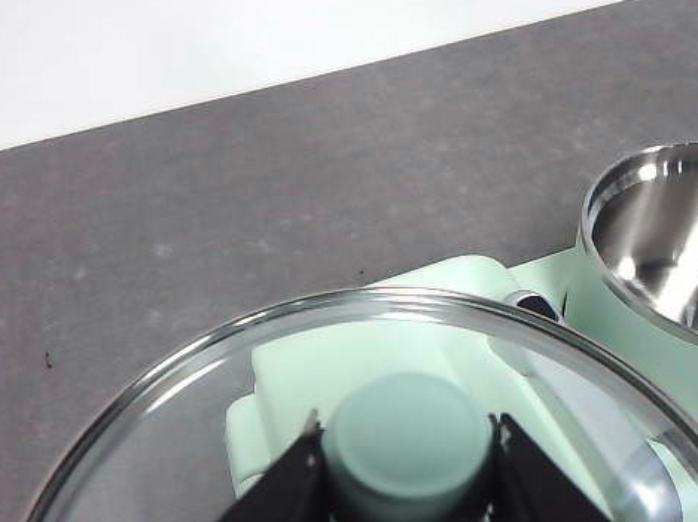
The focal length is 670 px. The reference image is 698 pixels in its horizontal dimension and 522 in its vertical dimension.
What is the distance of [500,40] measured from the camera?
75.5 cm

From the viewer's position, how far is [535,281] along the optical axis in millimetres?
439

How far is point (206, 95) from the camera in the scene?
2.306 ft

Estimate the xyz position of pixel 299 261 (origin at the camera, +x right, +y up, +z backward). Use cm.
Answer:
(-3.9, 0.0, -54.7)

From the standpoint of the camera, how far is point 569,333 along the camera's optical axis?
18.3 cm

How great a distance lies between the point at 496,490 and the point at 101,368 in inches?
17.25

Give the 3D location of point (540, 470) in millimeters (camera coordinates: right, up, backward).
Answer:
(28, -30, -95)

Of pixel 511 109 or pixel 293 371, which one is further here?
pixel 511 109

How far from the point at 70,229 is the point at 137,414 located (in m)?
0.463

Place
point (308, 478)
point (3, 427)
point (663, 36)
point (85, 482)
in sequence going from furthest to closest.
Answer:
point (663, 36) → point (3, 427) → point (85, 482) → point (308, 478)

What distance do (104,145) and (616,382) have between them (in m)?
0.596

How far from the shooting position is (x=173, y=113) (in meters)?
0.700

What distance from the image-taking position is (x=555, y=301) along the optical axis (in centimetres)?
42.7

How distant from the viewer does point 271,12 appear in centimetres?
66.5

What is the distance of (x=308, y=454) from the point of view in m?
0.104

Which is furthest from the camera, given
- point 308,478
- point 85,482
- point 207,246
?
point 207,246

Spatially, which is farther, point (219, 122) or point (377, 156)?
point (219, 122)

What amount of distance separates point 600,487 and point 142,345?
1.296 ft

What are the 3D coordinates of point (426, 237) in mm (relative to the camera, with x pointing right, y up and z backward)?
(64, 20, -555)

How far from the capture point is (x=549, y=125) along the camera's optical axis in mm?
643

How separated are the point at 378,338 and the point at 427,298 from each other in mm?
19

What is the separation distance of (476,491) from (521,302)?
0.811 feet

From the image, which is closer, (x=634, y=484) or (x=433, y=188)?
(x=634, y=484)
